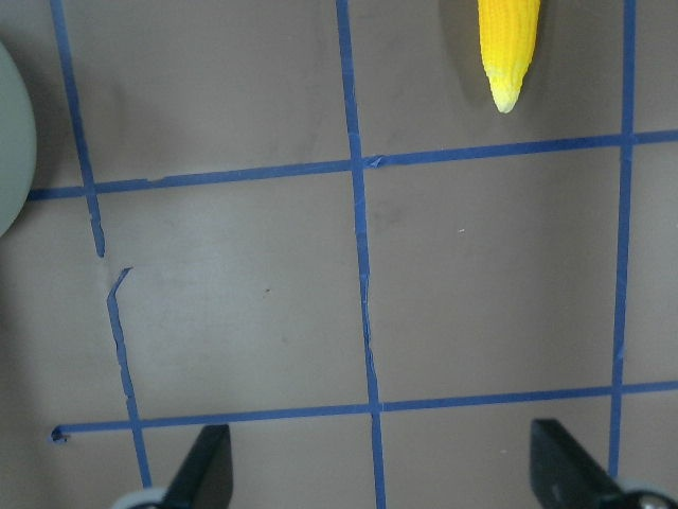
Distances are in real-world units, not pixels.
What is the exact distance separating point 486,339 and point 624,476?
21.4 centimetres

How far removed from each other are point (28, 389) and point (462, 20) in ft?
1.769

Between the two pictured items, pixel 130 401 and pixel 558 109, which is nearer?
pixel 558 109

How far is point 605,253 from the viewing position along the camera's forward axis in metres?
0.451

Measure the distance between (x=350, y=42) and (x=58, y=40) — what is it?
0.249 meters

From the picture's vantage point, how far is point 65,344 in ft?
1.585

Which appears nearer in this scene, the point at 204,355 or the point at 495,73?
the point at 495,73

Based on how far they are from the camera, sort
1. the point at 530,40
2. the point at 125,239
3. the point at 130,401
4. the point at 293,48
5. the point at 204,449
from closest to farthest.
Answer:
the point at 204,449, the point at 530,40, the point at 293,48, the point at 125,239, the point at 130,401

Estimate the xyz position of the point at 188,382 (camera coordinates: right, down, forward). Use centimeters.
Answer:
(-15.2, 12.5, 49.0)

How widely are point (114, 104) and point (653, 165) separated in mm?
475

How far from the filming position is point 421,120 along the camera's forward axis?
1.399 feet

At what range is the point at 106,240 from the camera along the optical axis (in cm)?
45.8

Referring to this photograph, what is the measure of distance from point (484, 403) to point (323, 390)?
160 mm

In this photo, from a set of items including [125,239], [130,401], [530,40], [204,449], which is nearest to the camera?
[204,449]

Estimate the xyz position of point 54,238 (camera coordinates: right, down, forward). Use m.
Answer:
(-0.267, -0.017, 0.458)

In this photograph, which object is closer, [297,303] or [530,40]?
[530,40]

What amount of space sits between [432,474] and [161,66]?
0.470 meters

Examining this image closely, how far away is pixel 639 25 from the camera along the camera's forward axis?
40.4 centimetres

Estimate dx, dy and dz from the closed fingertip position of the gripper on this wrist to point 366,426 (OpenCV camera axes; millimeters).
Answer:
(14, 115, 337)

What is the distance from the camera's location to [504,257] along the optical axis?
17.85 inches

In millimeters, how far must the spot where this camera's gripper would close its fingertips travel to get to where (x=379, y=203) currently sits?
304

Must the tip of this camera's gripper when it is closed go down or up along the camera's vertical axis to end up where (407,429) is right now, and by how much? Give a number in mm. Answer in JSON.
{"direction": "down", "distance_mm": 118}

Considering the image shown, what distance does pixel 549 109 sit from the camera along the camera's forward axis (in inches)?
16.61

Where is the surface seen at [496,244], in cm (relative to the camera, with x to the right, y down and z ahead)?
(14.3, -1.1, 45.1)

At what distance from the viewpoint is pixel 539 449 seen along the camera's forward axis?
13.9 cm

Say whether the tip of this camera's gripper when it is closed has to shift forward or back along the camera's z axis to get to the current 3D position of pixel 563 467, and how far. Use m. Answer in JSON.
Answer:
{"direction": "back", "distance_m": 0.037}

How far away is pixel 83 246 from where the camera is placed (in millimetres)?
460
